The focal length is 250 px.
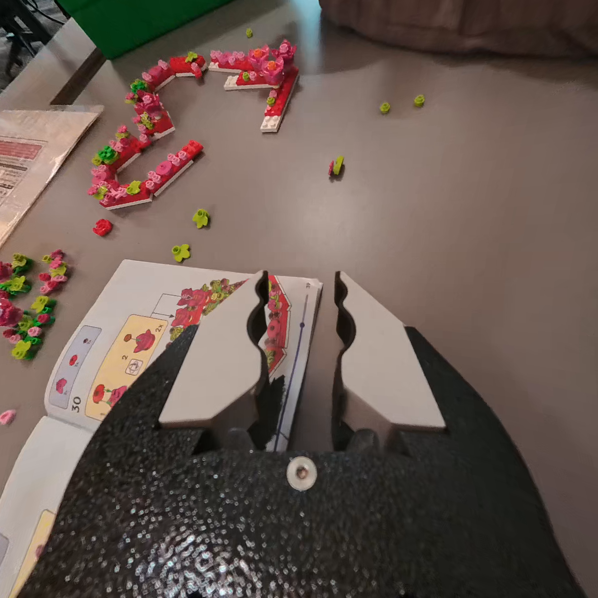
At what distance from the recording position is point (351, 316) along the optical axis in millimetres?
98

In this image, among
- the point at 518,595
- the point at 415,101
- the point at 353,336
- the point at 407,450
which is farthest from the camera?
the point at 415,101

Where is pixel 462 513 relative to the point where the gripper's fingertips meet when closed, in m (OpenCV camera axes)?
(0.029, 0.053, -0.108)

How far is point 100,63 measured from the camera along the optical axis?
364mm

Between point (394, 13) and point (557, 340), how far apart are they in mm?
291

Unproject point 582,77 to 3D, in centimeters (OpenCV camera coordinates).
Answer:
(20.6, -16.1, 18.2)

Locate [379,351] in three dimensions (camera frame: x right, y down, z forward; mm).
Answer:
(27, 17, 83)

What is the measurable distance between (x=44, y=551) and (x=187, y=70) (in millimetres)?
402

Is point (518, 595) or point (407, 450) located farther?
point (407, 450)

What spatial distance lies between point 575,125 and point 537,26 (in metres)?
0.080

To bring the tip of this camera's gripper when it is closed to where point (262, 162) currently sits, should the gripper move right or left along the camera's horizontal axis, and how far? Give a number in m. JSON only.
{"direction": "left", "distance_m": 0.032}

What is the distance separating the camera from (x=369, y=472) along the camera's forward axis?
5.0 centimetres

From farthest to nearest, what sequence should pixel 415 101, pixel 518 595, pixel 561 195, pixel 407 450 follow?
pixel 415 101 > pixel 561 195 > pixel 407 450 > pixel 518 595

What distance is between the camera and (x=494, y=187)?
166mm

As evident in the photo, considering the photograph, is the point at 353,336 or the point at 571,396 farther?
the point at 571,396

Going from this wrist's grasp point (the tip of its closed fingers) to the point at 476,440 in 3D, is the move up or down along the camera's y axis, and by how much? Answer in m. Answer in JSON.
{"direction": "down", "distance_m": 0.048}

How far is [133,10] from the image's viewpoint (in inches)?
12.57

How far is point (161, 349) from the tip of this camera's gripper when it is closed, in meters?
0.108

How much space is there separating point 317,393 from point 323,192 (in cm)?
14.7

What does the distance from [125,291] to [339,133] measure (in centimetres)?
21.8

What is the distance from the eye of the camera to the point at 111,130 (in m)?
0.289

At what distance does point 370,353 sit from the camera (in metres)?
0.082

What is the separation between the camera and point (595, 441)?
4.41 inches

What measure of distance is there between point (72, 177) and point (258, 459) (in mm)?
364

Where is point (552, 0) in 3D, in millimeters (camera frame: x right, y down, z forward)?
(168, -198, 167)

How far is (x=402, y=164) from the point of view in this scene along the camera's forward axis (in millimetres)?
188

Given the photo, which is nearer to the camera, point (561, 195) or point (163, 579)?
point (163, 579)
